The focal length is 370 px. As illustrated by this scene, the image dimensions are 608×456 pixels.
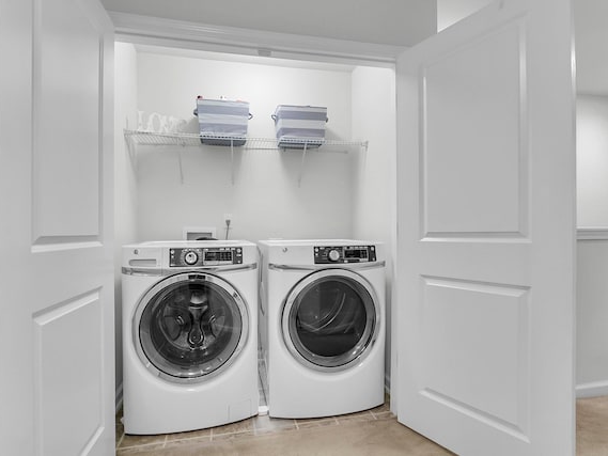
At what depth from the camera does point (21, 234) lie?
859mm

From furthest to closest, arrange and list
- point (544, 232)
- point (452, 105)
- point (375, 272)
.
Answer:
point (375, 272) → point (452, 105) → point (544, 232)

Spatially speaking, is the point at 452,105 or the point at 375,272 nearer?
the point at 452,105

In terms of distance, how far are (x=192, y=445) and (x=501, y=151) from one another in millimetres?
1869

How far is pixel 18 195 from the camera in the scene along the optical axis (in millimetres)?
849

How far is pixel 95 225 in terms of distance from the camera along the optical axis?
1333mm

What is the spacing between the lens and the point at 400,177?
6.27 ft

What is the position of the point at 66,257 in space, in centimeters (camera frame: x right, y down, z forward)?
(-71, 9, 108)

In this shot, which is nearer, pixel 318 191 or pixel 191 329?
pixel 191 329

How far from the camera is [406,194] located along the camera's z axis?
1.86 m

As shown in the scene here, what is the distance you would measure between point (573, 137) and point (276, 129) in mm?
1975

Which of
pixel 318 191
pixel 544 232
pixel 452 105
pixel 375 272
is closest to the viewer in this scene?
pixel 544 232

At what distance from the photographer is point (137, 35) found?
5.58ft

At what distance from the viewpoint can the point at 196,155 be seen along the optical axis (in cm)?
277

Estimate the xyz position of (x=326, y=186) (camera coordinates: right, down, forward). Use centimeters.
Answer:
(18, -34, 303)

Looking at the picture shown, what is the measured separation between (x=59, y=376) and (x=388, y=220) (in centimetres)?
186

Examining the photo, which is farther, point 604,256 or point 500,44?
point 604,256

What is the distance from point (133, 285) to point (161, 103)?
157 cm

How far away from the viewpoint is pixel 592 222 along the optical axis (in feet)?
15.4

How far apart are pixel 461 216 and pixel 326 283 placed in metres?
0.77

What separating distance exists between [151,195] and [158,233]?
0.28 m

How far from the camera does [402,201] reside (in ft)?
6.20

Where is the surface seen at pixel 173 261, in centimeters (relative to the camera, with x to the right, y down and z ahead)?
(-63, 16, 177)
